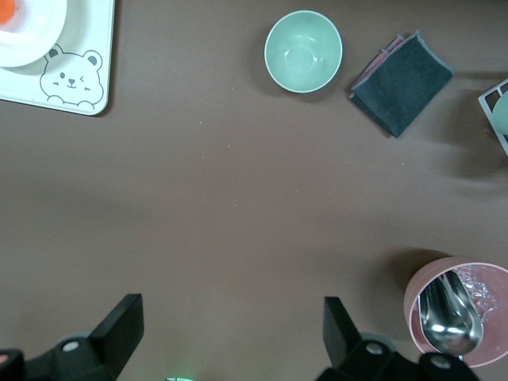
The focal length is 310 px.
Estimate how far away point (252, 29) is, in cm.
51.8
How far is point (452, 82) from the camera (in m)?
0.523
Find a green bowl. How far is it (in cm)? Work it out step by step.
Location: (304, 44)
Opposite edges: (274, 80), (332, 23)
Apparent size = sqrt((332 - 274)**2 + (80 - 23)**2) = 81 px
Actual size ~ 12.3 cm
Distance from the camera = focal length * actual size / apparent size = 310 * 12.3 / 81 = 47.1 cm
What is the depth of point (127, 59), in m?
0.534
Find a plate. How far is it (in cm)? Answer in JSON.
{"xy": [28, 35], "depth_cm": 52.9}
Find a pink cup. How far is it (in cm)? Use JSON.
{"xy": [493, 348], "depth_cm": 54.4}
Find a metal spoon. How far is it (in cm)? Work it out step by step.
Location: (452, 327)
Opposite edges: (423, 331), (473, 304)
Apparent size = sqrt((473 - 423)**2 + (331 - 304)**2) = 57 px
Actual size ~ 10.2 cm
Distance from the camera = focal length * actual size / apparent size = 310 * 10.2 / 57 = 55.5 cm
